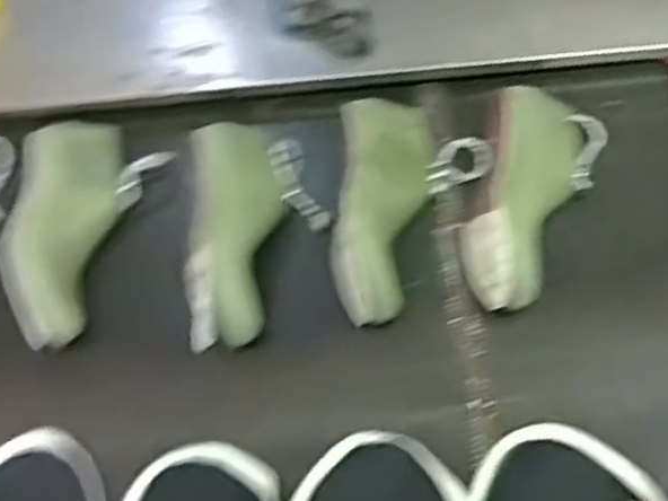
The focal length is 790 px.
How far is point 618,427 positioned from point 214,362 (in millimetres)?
391

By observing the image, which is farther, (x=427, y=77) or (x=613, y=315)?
(x=427, y=77)

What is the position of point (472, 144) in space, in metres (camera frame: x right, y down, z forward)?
(0.144, -0.110, 0.820)

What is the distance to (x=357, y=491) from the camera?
698mm

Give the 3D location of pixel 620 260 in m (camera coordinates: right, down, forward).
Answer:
(0.286, 0.010, 0.783)

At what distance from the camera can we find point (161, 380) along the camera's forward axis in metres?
0.800

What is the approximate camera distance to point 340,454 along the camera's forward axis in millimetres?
714

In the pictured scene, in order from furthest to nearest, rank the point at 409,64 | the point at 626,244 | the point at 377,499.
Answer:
the point at 409,64
the point at 626,244
the point at 377,499

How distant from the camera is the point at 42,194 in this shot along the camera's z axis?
2.579ft

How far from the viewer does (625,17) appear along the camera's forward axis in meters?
0.930

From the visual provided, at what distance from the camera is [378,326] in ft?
2.550

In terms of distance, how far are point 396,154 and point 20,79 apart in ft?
1.465

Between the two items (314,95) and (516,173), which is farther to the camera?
(314,95)

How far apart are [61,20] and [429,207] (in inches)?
19.28

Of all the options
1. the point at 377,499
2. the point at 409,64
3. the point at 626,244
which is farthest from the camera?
the point at 409,64

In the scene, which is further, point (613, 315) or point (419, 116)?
point (419, 116)

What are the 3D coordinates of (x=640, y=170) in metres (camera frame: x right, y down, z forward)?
(0.323, -0.084, 0.825)

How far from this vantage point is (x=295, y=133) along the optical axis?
2.866 feet

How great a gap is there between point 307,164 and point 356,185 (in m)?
0.109

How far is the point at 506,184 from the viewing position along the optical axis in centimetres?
74.7

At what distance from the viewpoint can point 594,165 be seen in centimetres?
82.5

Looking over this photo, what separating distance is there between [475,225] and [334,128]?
198mm

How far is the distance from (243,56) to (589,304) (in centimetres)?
46.2
